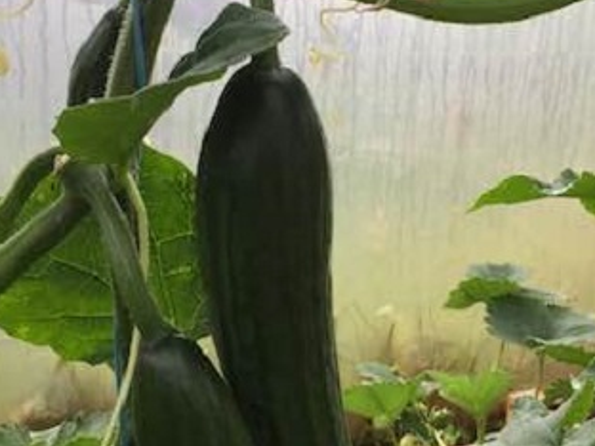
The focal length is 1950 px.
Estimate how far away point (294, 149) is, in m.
0.694
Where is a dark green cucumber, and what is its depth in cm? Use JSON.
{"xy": [279, 294], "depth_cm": 70.1}
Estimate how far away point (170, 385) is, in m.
0.687
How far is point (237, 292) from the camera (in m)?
0.701
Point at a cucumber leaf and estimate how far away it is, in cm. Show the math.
Pixel: (155, 100)
Edge pixels: (69, 153), (275, 16)
Apparent size = √((275 - 69)² + (153 - 16)²) = 247 px
Real size ≈ 8.3 cm
Distance from the camera = focal length · real size / apparent size = 1950 · 8.3 / 247 = 65.5 cm
